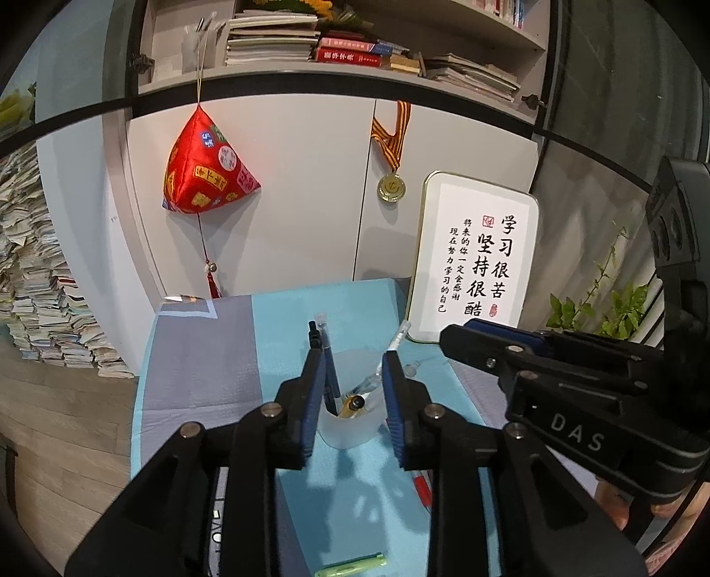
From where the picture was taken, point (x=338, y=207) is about fifty-nine centimetres away.
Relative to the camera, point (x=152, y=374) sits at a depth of twenty-eight centimetres.
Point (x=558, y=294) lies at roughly seventy-three centimetres from the camera.
